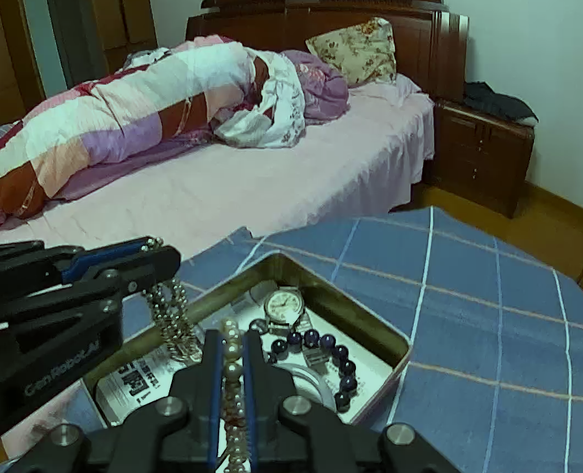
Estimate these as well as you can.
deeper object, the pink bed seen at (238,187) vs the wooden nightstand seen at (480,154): the wooden nightstand
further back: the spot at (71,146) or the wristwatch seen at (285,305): the spot at (71,146)
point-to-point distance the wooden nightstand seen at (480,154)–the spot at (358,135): 79 cm
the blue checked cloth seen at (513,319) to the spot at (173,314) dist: 31 cm
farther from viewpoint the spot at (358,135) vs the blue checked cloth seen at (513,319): the spot at (358,135)
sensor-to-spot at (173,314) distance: 18 cm
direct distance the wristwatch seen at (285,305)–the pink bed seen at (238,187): 54 cm
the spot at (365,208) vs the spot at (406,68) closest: the spot at (365,208)
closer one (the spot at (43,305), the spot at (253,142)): the spot at (43,305)
